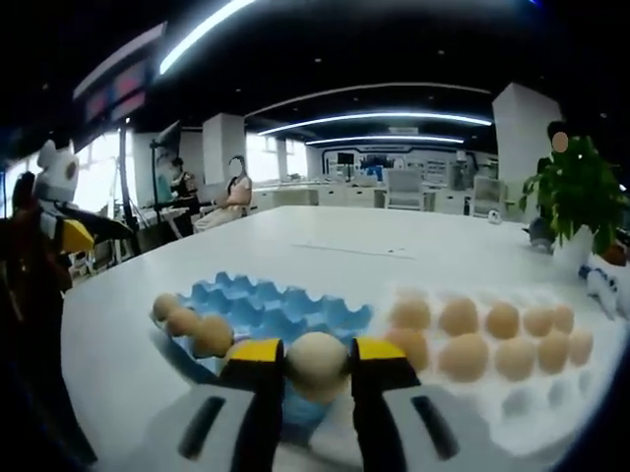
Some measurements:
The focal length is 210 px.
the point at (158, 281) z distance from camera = 1.1 ft
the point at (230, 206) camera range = 7.0 ft
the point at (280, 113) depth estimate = 13.9 ft
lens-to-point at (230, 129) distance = 12.0 ft
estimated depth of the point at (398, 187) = 7.4 ft
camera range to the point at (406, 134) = 16.9 ft
